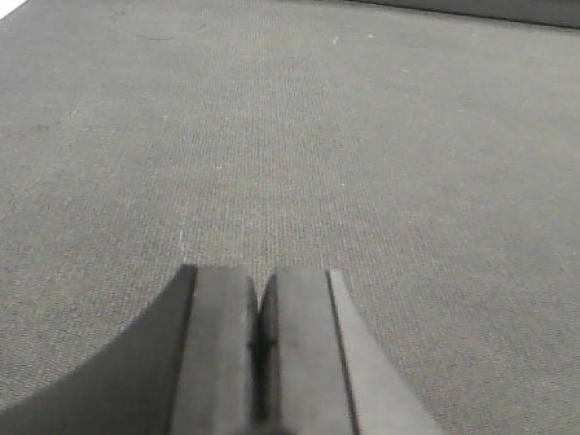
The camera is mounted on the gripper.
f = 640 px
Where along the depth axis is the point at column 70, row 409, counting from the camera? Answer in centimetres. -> That's 7.1 centimetres.
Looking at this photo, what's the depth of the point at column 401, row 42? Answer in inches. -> Looks like 35.1 inches.
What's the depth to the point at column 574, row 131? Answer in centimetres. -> The camera is 60.3 centimetres from the point at column 574, row 131.
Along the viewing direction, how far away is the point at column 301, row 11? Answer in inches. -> The point at column 301, row 11 sits about 40.4 inches away.
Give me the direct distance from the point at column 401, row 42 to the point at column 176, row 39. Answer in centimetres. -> 33.1 centimetres
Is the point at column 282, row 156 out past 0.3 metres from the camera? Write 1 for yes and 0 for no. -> 1
